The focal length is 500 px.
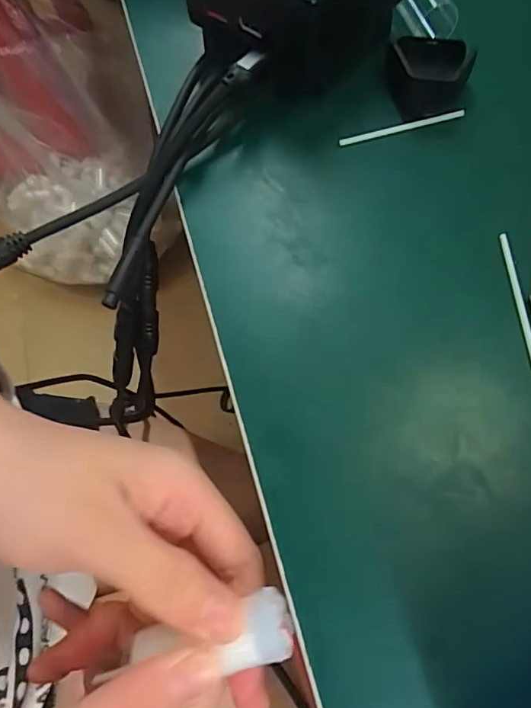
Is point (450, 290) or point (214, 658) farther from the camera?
point (450, 290)

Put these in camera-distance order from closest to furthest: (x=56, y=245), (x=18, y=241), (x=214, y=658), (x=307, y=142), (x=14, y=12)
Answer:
(x=214, y=658), (x=18, y=241), (x=307, y=142), (x=14, y=12), (x=56, y=245)

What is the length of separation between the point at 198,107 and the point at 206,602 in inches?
7.76

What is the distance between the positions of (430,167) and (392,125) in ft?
0.131

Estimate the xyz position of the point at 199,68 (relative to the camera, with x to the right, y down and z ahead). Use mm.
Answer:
(-31, -135, 239)

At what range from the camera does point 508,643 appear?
0.158 metres

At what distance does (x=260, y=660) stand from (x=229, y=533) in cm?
4.0

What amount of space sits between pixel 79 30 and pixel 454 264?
0.767 m

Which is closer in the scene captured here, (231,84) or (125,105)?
(231,84)

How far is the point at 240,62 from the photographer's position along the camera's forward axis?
0.212 m

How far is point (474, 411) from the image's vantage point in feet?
1.197

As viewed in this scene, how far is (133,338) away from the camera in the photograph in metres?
0.253

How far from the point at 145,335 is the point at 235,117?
11.0cm

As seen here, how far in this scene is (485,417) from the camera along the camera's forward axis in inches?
14.34

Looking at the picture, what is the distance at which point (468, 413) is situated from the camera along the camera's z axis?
36.6cm

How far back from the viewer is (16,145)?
31.55 inches

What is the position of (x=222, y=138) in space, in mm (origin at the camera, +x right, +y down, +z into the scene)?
(-19, -96, 226)

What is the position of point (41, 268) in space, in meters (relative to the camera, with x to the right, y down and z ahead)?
(-0.425, -0.162, 0.972)

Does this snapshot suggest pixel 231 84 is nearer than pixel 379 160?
Yes

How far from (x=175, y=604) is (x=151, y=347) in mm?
138

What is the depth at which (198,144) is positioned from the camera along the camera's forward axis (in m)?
0.221

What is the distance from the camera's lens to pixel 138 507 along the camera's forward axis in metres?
0.162

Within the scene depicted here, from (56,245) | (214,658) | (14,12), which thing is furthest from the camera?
(56,245)
